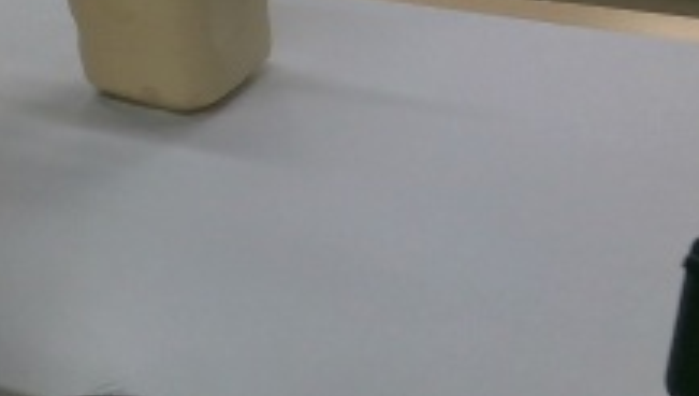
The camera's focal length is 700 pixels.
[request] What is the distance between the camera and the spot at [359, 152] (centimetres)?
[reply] 31.2
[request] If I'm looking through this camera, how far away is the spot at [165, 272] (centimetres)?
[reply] 24.4
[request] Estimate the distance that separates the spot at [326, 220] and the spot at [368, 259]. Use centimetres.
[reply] 2.7
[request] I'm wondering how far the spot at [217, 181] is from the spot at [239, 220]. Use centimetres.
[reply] 2.9
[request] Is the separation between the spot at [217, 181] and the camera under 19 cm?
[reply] No
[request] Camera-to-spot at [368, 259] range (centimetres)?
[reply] 25.3
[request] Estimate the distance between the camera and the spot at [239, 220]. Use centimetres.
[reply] 27.0
